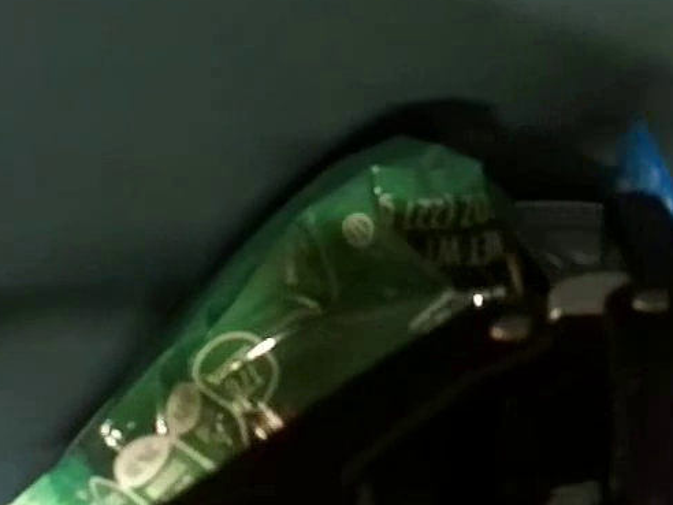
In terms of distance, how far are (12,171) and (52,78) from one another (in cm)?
1.7

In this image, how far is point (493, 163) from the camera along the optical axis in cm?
21.5

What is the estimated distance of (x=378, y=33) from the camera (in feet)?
0.616

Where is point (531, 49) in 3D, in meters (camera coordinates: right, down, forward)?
(0.039, -0.040, 0.194)

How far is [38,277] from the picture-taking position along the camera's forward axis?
0.187 m

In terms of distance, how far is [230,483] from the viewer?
10.0 centimetres

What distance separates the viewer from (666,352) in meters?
0.112

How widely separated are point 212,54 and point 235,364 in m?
0.055

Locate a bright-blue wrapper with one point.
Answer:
(655, 174)

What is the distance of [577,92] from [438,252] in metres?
0.047

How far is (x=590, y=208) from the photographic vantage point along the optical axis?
20.5 cm

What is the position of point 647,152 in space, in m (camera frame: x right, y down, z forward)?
(0.063, -0.020, 0.197)

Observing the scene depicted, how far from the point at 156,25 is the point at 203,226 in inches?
1.88

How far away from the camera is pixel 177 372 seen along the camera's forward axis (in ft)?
0.624

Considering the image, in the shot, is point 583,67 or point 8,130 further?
point 583,67

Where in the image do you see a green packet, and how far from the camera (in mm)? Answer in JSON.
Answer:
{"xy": [278, 345], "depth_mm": 184}

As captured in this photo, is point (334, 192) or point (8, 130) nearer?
point (8, 130)

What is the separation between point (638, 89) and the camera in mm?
198
